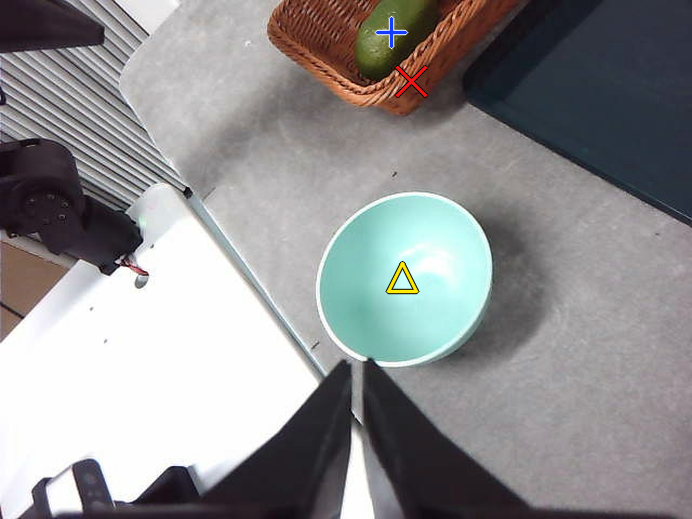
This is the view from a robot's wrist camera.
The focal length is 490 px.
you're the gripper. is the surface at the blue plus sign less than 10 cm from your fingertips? No.
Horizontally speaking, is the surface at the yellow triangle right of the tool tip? Yes.
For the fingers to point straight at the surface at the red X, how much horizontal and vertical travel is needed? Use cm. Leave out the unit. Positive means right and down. (4.3, -6.3)
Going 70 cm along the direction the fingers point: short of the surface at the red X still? No.
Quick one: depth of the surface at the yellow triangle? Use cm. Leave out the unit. 37.0
